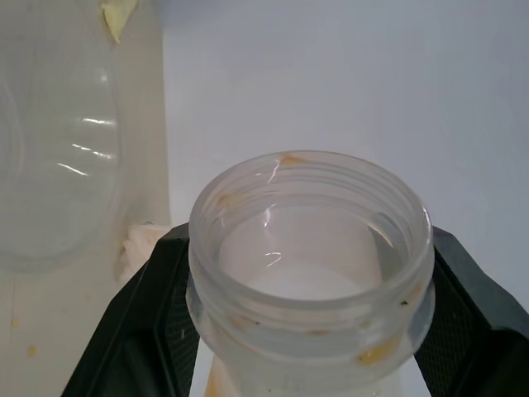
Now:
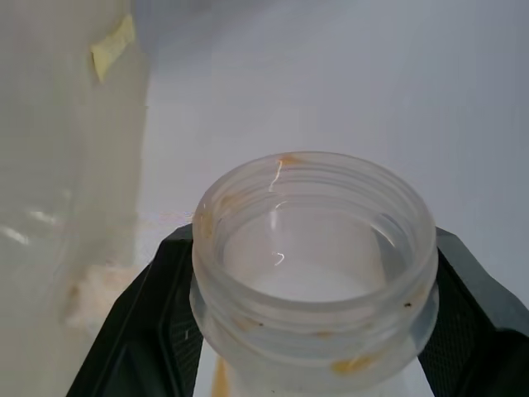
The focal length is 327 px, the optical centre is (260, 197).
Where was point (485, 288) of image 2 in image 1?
on the gripper
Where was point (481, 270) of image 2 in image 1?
on the gripper
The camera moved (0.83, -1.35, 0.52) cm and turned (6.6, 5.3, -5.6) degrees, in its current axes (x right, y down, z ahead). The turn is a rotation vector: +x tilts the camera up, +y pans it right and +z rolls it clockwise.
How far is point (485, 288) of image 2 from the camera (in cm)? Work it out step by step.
In image 1: it moves with the camera, so can't triangulate
Estimated depth ≈ 6.3 cm
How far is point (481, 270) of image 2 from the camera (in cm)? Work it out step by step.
In image 1: it moves with the camera, so can't triangulate
Estimated depth ≈ 6.7 cm
